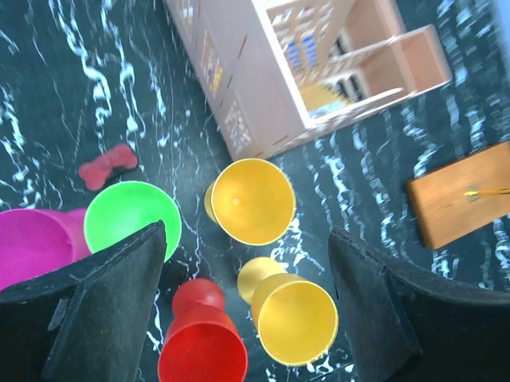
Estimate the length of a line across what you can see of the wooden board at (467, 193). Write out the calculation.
True size ≈ 12.0 cm
Edge pixels: (454, 162), (481, 226)
Size in pixels = √((481 - 454)² + (226 - 162)²) = 69 px
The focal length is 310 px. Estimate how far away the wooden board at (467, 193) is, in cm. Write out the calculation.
Distance from the camera = focal length · true size / size in pixels = 310 · 12.0 / 69 = 53.9 cm
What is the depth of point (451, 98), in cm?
54.2
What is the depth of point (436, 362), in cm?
6.5
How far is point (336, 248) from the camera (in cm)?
13.4
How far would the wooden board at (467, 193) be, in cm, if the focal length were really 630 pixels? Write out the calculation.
Distance from the camera = focal length · true size / size in pixels = 630 · 12.0 / 69 = 109.6 cm
